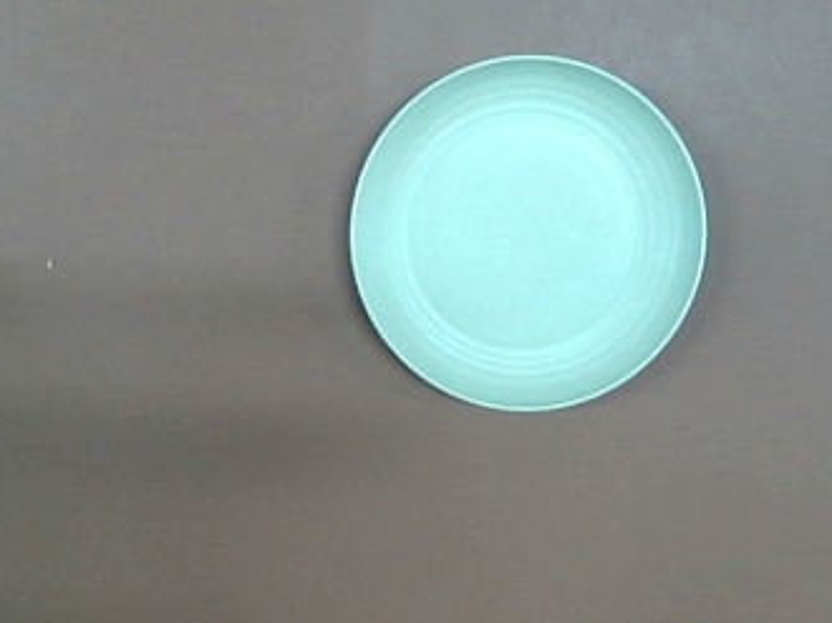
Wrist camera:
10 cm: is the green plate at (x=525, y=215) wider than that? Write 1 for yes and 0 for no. 1
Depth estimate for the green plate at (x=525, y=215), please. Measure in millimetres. Approximately 625 mm.
